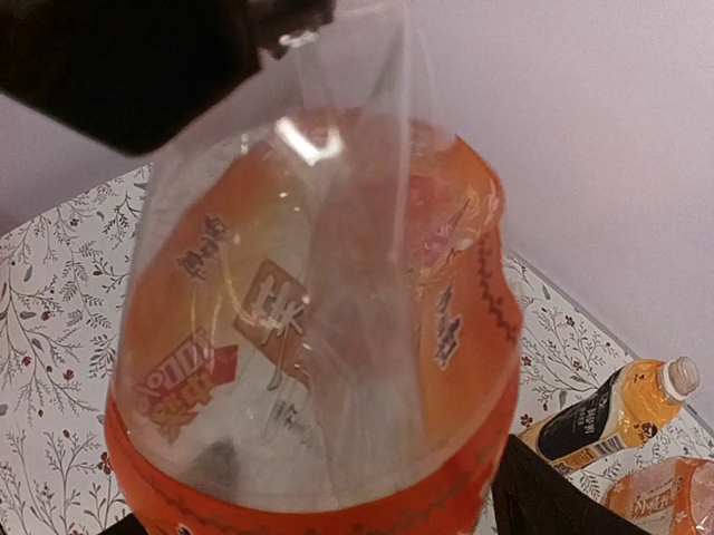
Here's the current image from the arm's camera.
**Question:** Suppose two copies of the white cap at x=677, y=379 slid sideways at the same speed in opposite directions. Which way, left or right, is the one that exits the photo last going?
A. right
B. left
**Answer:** B

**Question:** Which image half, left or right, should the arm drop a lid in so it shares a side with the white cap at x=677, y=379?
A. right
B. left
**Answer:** A

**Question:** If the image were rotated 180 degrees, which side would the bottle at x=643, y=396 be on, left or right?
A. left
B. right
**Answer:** A

